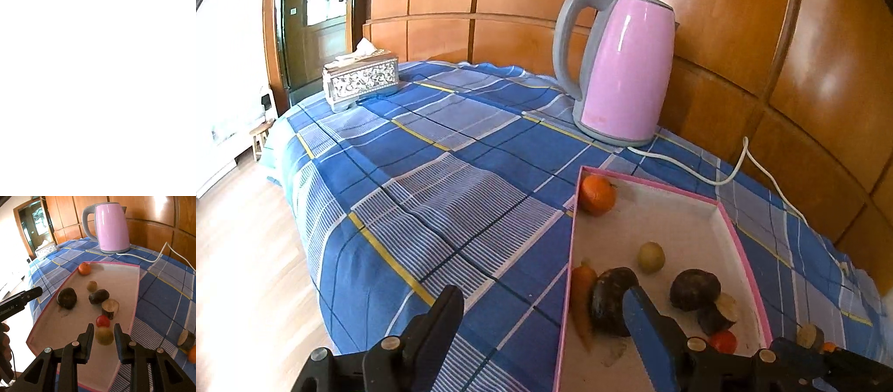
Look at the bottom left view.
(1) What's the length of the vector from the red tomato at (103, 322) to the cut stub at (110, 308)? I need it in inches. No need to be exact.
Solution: I'd say 1 in.
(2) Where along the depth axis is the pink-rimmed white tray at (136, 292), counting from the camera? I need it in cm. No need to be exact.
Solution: About 18 cm.
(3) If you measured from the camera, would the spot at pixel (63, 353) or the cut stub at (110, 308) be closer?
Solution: That would be the spot at pixel (63, 353).
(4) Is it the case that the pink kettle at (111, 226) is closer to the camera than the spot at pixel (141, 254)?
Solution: Yes
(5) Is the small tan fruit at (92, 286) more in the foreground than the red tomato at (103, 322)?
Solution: No
